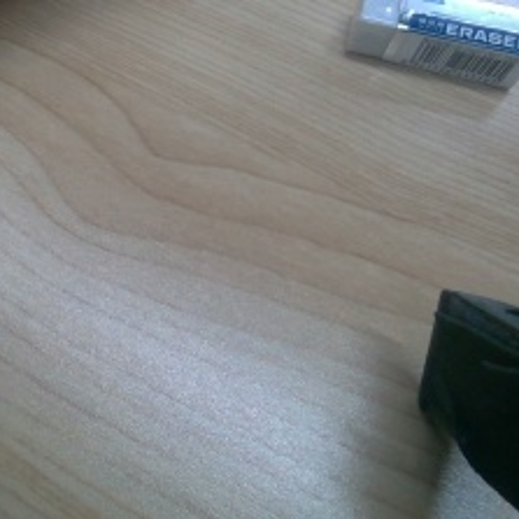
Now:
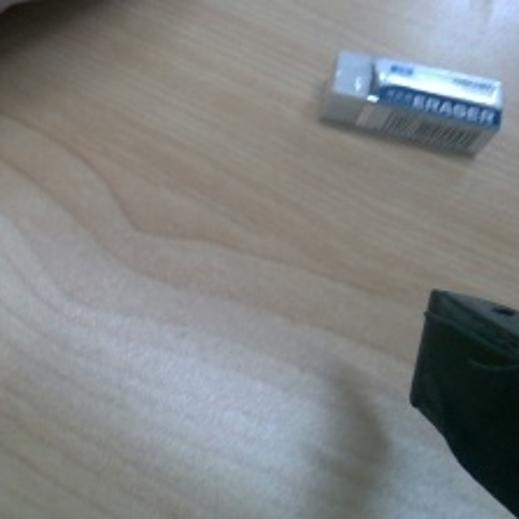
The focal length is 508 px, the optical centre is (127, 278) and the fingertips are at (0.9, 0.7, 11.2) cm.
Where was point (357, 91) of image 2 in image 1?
[387, 18]
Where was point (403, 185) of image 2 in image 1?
[434, 116]
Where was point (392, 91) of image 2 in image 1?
[423, 20]
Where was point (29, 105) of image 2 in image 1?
[43, 35]
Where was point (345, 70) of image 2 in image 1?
[374, 1]
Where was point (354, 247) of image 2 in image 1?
[383, 176]
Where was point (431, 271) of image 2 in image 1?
[465, 200]
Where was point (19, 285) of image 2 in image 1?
[35, 209]
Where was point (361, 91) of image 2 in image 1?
[391, 18]
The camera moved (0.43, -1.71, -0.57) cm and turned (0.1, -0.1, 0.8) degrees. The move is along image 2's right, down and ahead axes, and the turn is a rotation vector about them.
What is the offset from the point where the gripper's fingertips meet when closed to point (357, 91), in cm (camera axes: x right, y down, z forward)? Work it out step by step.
Same point in image 1: (387, 18)
Lens distortion: small
Corrected for the turn = (387, 18) rotated by (-0.1, 0.1, -0.8) degrees = (384, 15)
Disparity in y = 15 - 91 = -76 px
Pixels from centre = 15 - 278 = -263 px
Depth = (focal length × move down - pixels from centre × move ahead) / disparity = (508 × (-1.71) - (-263) × (-0.57)) / (-76) = (-868.68 - 149.91) / (-76) = -1018.59 / (-76) = 13.4 cm
Right of the camera = (x - centre x) × depth / focal length = (357 - 127) × 13.4 / 508 = 6.1 cm
Down from the camera = (y - centre y) × depth / focal length = (91 - 278) × 13.4 / 508 = -4.9 cm
Offset = (right, down, depth) - fingertips = (6.1, -4.9, 13.4) - (0.9, 0.7, 11.2) = (5.2, -5.6, 2.2) cm
Is that point where the fingertips would close? no
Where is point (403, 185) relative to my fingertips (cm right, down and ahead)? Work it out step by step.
Same point in image 1: (434, 116)
Lens distortion: small
Corrected for the turn = (434, 116) rotated by (-0.1, 0.1, -0.8) degrees = (433, 113)
Disparity in y = 113 - 185 = -72 px
Pixels from centre = 113 - 278 = -165 px
Depth = (focal length × move down - pixels from centre × move ahead) / disparity = (508 × (-1.71) - (-165) × (-0.57)) / (-72) = (-868.68 - 94.05) / (-72) = -962.73 / (-72) = 13.4 cm
Right of the camera = (x - centre x) × depth / focal length = (403 - 127) × 13.4 / 508 = 7.3 cm
Down from the camera = (y - centre y) × depth / focal length = (185 - 278) × 13.4 / 508 = -2.5 cm
Offset = (right, down, depth) - fingertips = (7.3, -2.5, 13.4) - (0.9, 0.7, 11.2) = (6.4, -3.2, 2.2) cm
Is that point where the fingertips would close? no
